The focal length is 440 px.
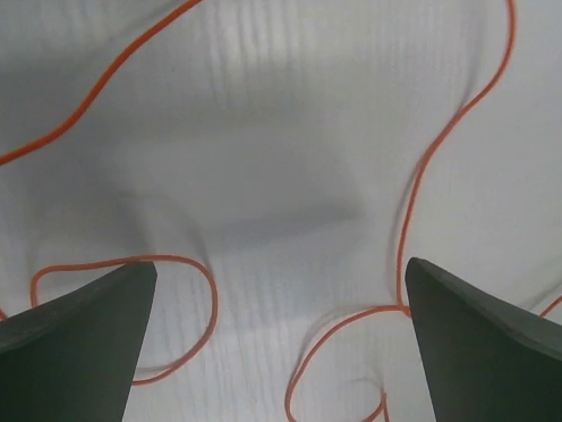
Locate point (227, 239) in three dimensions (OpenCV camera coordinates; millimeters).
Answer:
(-20, 11, 168)

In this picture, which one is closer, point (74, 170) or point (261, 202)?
point (74, 170)

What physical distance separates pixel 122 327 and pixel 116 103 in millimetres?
69

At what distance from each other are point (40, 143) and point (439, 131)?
0.142 m

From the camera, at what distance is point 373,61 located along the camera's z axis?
15.6cm

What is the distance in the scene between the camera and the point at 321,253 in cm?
18.1

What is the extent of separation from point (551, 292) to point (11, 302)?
0.245 m

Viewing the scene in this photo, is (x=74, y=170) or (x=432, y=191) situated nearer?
(x=74, y=170)

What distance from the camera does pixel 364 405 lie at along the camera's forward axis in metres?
0.225

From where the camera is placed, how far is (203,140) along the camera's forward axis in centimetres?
15.2

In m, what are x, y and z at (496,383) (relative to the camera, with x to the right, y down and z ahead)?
(0.044, 0.035, 0.088)

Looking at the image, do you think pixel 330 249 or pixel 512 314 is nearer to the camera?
pixel 512 314

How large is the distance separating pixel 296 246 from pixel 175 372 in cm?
7.5

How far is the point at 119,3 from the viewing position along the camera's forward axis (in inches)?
5.15

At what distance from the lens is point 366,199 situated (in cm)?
17.6

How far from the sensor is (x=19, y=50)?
0.424ft

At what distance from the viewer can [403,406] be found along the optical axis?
23.3 cm
